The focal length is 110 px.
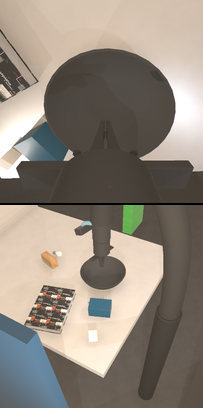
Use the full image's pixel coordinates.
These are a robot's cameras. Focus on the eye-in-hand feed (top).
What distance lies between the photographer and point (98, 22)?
0.15 m

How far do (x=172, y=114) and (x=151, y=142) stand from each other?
0.06 m

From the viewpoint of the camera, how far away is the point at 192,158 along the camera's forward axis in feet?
0.76

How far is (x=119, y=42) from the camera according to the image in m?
0.16

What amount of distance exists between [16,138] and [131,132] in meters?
0.26

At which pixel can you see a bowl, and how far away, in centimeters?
[111,98], 19.2 centimeters

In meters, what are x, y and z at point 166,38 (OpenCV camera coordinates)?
(0.090, -0.087, 0.148)

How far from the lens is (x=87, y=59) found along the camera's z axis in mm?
138

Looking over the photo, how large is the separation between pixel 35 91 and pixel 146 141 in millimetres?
210

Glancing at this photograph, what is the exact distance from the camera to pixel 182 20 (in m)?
0.14

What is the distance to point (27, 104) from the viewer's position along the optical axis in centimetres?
22.3

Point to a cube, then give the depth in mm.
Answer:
(9, 159), 264 mm

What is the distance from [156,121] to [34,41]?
0.22 metres

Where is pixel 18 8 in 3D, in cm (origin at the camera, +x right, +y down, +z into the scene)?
(-11.4, -12.9, 15.5)

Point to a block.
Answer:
[41, 145]

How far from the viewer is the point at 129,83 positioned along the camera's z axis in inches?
6.84

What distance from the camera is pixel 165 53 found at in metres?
0.16
